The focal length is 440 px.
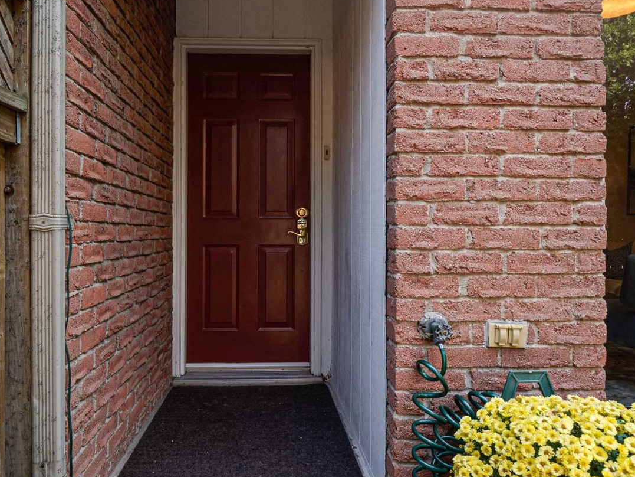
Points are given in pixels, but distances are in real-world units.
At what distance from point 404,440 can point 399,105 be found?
1.09 metres

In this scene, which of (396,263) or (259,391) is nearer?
(396,263)

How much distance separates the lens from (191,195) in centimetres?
289

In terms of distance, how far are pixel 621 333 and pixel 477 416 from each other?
1242 millimetres

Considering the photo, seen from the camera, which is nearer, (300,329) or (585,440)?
(585,440)

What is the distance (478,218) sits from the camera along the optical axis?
149 cm

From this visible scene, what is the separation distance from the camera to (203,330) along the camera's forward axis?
2932 millimetres

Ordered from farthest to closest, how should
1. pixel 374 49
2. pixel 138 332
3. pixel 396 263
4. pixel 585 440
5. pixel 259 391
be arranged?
pixel 259 391 > pixel 138 332 > pixel 374 49 > pixel 396 263 > pixel 585 440

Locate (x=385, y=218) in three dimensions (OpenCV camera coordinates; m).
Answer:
(0.23, -0.07, 1.58)

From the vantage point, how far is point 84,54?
4.72ft

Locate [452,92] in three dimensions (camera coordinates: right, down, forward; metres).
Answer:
(0.43, -0.48, 1.47)

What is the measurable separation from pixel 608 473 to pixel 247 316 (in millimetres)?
2222

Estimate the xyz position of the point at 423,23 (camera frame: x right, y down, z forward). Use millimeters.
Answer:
(336, -698, 1457)

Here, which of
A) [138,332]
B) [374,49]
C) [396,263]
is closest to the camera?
[396,263]

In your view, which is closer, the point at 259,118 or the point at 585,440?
the point at 585,440

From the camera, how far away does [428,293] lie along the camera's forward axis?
147cm

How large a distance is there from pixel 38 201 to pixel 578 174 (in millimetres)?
1698

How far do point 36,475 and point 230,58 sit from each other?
8.46ft

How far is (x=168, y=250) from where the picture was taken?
270cm

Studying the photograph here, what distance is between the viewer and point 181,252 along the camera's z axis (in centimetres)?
284

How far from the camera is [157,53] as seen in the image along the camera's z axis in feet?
7.94

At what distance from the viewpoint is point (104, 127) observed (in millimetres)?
1620

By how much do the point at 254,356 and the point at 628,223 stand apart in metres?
2.26
